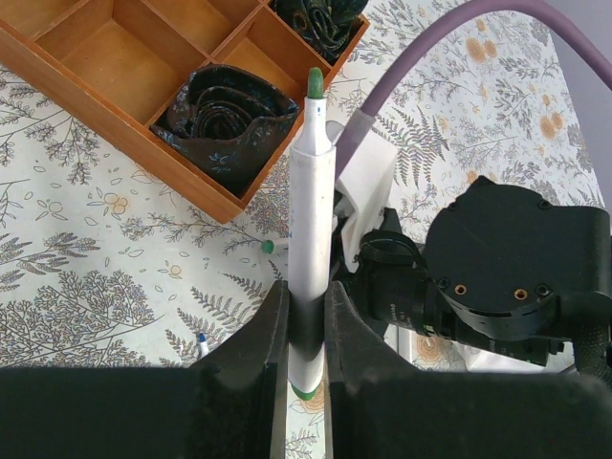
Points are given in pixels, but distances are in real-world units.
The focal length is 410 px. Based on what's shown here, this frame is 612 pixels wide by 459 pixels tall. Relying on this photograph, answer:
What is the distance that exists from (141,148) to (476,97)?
0.472 m

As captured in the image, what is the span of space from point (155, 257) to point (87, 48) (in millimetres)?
172

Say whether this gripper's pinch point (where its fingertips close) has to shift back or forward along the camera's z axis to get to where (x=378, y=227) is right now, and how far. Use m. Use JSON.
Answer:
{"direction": "forward", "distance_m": 0.119}

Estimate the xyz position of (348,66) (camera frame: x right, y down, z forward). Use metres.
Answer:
(0.048, -0.184, 0.465)

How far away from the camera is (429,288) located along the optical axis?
0.241 m

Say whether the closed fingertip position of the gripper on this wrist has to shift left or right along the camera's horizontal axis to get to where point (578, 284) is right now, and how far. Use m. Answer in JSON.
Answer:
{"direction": "right", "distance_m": 0.100}

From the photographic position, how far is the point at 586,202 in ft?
2.203

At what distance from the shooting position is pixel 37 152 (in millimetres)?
295

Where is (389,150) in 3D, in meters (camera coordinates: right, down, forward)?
(0.046, -0.043, 0.223)

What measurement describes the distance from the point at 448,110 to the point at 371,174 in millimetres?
378

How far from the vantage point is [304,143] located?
10.6cm

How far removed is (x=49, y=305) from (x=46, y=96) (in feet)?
0.499

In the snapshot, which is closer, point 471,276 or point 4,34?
point 471,276

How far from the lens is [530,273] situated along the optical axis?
0.512 ft

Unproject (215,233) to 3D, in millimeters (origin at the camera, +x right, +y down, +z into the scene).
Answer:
(-76, 4, 347)

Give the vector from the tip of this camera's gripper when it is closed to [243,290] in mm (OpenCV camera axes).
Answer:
(-53, 30, 200)

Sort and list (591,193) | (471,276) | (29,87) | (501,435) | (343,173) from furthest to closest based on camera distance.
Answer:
(591,193) → (29,87) → (343,173) → (471,276) → (501,435)

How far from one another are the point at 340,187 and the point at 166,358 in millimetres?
196

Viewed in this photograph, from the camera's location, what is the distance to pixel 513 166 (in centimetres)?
58.6

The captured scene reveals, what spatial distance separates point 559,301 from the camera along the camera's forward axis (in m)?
0.158

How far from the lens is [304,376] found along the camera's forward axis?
5.07 inches

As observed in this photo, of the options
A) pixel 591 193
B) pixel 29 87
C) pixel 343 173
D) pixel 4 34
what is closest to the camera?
pixel 343 173

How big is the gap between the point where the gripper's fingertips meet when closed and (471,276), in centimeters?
6.9

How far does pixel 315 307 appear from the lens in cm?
12.1

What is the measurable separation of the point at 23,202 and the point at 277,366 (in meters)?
0.288

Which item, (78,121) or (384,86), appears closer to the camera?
(384,86)
